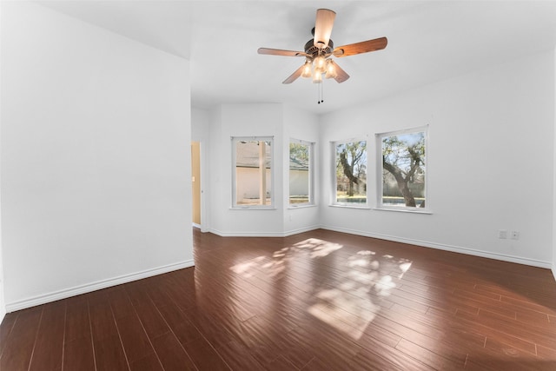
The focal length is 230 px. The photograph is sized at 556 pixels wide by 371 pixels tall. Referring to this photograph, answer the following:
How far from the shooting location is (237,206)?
4957mm

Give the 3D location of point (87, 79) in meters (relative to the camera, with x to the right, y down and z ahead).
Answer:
(-1.98, -1.10, 2.40)

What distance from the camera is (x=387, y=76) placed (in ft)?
11.7

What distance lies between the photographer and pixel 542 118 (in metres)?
2.97

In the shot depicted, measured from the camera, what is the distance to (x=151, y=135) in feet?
9.24

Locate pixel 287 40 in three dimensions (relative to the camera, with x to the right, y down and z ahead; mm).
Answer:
(115, -1675, 2670)

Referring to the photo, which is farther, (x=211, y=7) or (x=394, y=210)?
(x=394, y=210)

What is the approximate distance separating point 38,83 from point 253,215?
11.8 ft

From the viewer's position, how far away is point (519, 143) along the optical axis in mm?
3133

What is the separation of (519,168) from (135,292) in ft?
16.4

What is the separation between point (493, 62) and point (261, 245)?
4379 mm

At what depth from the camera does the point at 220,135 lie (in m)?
4.91

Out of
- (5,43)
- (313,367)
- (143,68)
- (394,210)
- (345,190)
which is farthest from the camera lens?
(345,190)

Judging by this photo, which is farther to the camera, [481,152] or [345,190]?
[345,190]

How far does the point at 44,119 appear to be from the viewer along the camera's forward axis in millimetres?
2182

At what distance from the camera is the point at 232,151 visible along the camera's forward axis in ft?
16.2

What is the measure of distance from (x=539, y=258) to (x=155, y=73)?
5.43 m

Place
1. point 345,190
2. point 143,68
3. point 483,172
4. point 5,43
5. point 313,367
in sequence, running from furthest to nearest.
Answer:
point 345,190, point 483,172, point 143,68, point 5,43, point 313,367

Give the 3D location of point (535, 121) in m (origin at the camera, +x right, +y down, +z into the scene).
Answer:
(3.35, -0.84, 3.01)

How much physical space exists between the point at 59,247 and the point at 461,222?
17.0 feet

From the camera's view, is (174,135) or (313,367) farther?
(174,135)

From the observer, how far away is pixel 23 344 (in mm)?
1629

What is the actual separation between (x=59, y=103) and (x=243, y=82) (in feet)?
7.78
